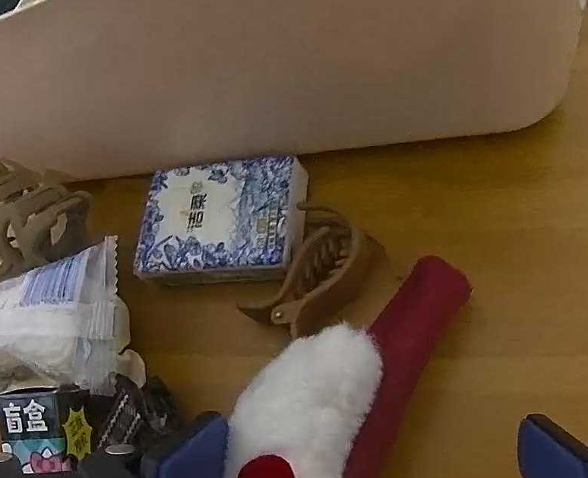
Is the spot at (213, 17) nearer to the point the photo was taken from than the spot at (519, 268)? Write 1 for yes and 0 for no.
Answer:
1
please estimate depth for the spot at (25, 447)
Answer:
14.1 cm
The spot at (290, 87) further away than the spot at (332, 141)? Write 1 for yes and 0 for no.
Answer:
0
Quick one: depth of the spot at (186, 293)?
Answer:
22.2 cm
I'd like the distance from the camera to the spot at (25, 419).
Answer:
14.3 cm
how far is it the spot at (332, 141) to the spot at (25, 447)
Answer:
14.9 cm
How far are the spot at (186, 293) and the spot at (213, 17) from each other?
Answer:
11.1 cm
